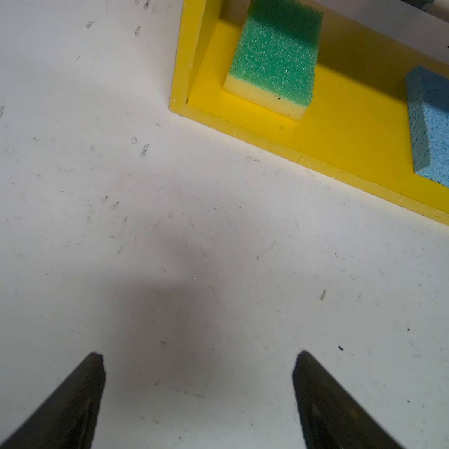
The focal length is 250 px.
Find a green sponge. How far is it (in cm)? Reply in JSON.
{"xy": [276, 58], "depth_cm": 20.0}
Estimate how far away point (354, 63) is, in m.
0.254
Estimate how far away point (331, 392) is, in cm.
7.3
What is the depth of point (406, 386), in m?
0.165
